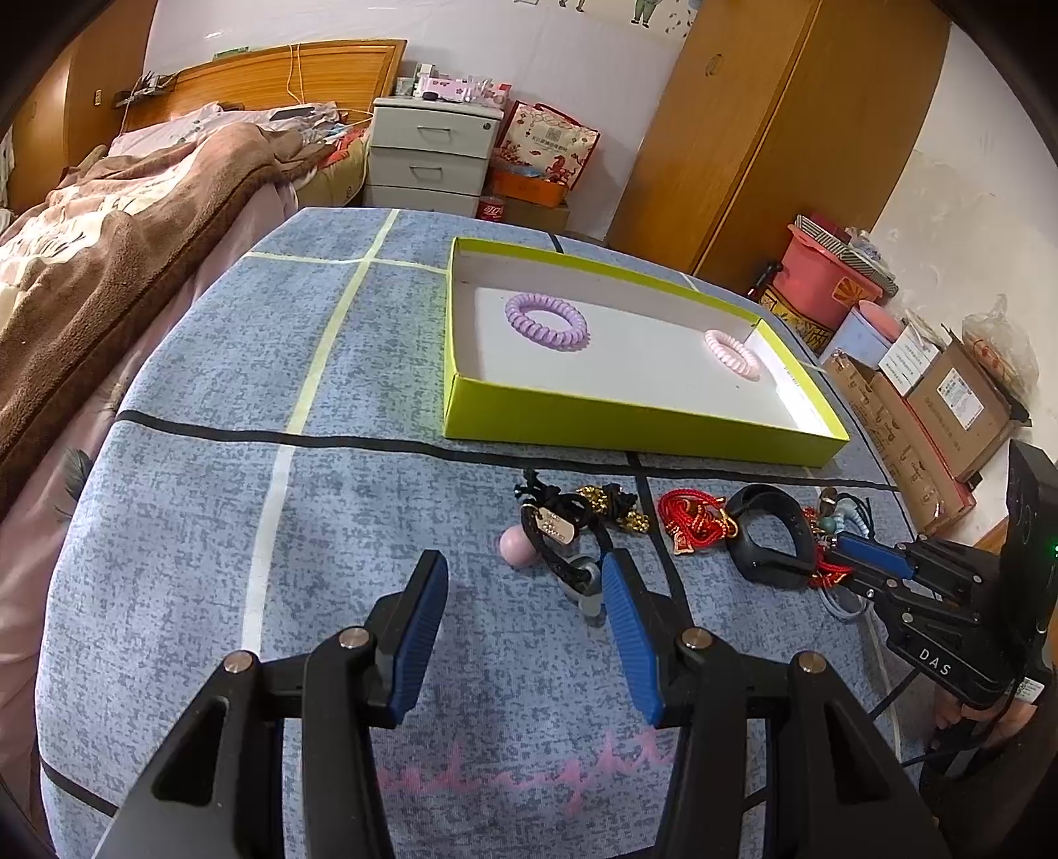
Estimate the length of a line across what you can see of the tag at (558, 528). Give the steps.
Real size ≈ 1.7 cm
Endpoints: (535, 515), (574, 538)
Size in pixels = √((574 - 535)² + (538 - 515)²) = 45 px
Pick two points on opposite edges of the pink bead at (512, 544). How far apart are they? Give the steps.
Real size ≈ 1.4 cm
Endpoints: (505, 531), (525, 566)
Size in pixels = √((525 - 505)² + (566 - 531)²) = 40 px
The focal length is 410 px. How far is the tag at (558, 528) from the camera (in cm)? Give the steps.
Depth = focal length × real size / size in pixels = 410 × 1.7 / 45 = 15.5 cm
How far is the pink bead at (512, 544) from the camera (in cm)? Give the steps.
Depth = focal length × real size / size in pixels = 410 × 1.4 / 40 = 14.3 cm
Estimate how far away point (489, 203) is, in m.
1.265
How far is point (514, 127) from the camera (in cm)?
114.9
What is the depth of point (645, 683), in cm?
7.0
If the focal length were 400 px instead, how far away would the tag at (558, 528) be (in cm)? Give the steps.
Depth = focal length × real size / size in pixels = 400 × 1.7 / 45 = 15.1 cm
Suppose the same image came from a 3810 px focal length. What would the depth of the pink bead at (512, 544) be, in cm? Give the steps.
Depth = focal length × real size / size in pixels = 3810 × 1.4 / 40 = 133.3 cm
